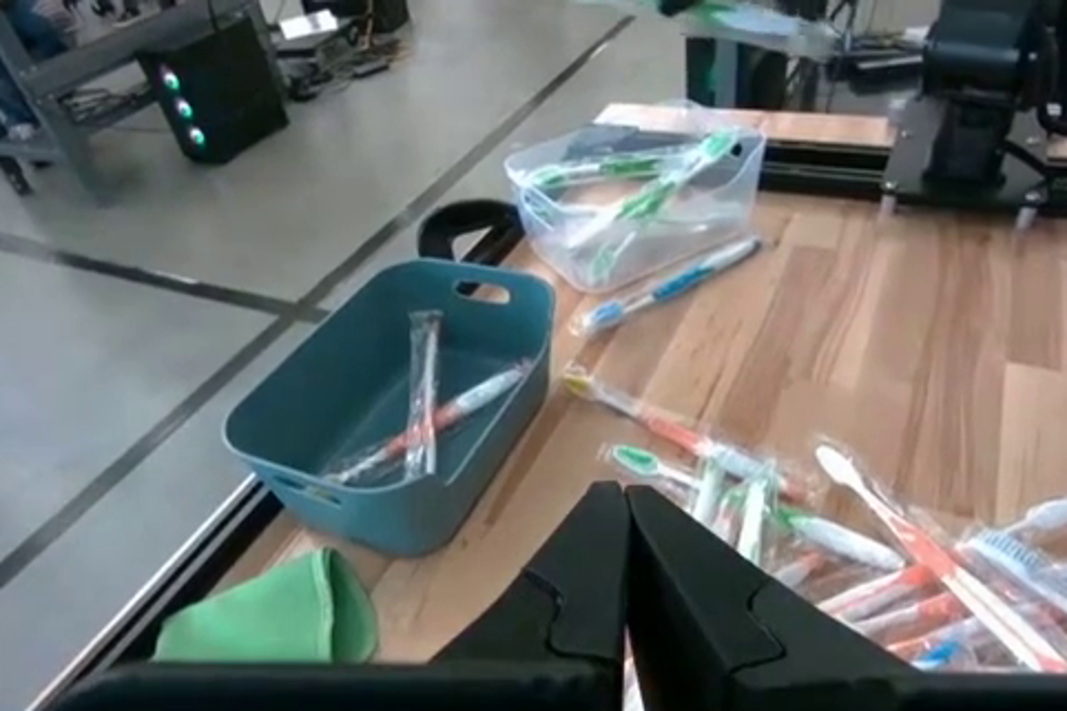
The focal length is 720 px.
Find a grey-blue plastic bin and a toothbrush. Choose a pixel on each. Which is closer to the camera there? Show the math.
Grey-blue plastic bin: pixel (326, 408), depth ≈ 48.4 cm
Toothbrush: pixel (1021, 639), depth ≈ 32.1 cm
Comparison: 32.1 < 48.4
Closer: toothbrush
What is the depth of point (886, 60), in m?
2.405
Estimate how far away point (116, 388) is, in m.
2.071
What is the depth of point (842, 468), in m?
0.428
